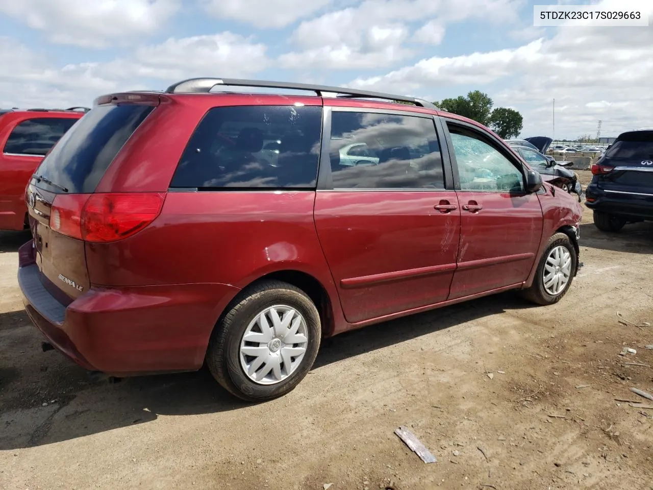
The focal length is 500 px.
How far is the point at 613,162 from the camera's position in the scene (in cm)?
825

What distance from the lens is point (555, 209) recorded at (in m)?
4.65

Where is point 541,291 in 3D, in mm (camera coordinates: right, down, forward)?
(2052, 440, 4754)

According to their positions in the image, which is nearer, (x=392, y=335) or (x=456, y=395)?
(x=456, y=395)

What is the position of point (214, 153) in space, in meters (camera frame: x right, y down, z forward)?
(-0.61, -0.49, 2.69)

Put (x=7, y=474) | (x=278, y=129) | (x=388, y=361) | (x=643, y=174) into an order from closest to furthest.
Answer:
(x=7, y=474) < (x=278, y=129) < (x=388, y=361) < (x=643, y=174)

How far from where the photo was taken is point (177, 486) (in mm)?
2305

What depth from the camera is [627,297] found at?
521 centimetres

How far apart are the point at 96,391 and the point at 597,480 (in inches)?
111

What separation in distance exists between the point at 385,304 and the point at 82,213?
6.63 feet

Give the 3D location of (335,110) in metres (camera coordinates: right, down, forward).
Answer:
(0.06, -0.87, 3.22)

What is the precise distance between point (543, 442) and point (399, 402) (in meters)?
0.82

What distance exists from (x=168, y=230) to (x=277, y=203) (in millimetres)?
642

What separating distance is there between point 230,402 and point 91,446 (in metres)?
0.77

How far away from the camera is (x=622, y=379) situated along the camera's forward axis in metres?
3.43

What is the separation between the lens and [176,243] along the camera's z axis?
249 centimetres

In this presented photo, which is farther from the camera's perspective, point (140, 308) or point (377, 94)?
point (377, 94)

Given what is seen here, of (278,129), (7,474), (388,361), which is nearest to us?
(7,474)

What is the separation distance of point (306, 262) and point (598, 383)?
216cm

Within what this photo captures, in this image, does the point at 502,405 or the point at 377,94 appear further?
the point at 377,94

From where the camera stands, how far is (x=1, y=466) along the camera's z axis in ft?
7.84

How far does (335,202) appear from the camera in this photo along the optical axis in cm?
308

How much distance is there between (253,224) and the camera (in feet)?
8.91
